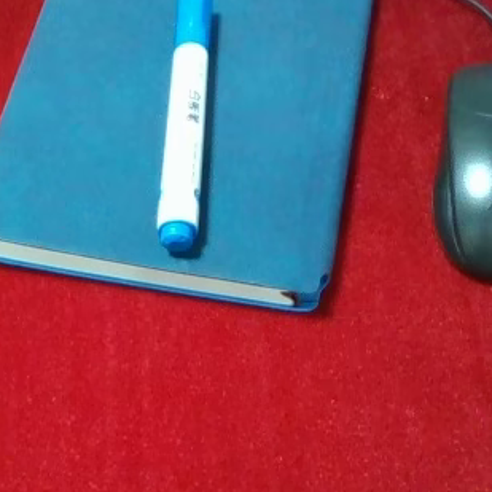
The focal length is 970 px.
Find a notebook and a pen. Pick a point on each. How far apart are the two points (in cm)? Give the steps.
Notebook: at (64, 191), depth ≈ 41.5 cm
Pen: at (177, 220), depth ≈ 38.7 cm
Gap in the image plane ≈ 4.9 cm
Depth gap = 41.5 - 38.7 = 2.8 cm
Distance = sqrt(gap in the image plane^2 + depth gap^2) = sqrt(4.9^2 + 2.8^2) = 5.6 cm
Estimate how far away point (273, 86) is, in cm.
44.2
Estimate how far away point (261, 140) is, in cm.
42.5
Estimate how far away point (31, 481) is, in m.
0.367
